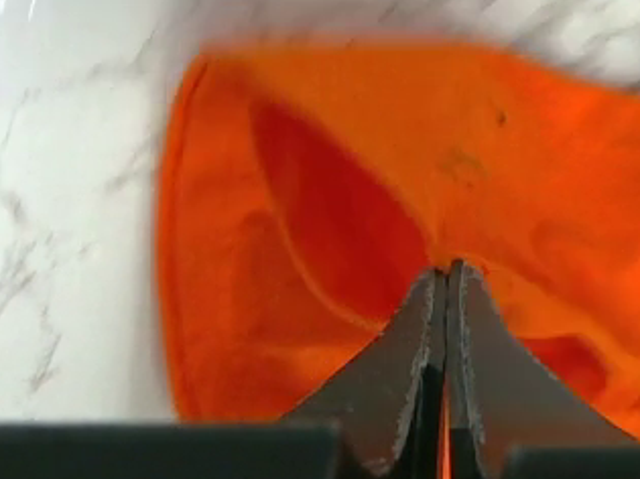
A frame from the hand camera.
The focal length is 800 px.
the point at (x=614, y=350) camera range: 28.9cm
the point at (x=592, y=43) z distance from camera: 27.5cm
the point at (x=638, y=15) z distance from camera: 27.5cm
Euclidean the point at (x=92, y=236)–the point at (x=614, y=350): 18.6cm
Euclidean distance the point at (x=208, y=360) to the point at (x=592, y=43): 17.3cm
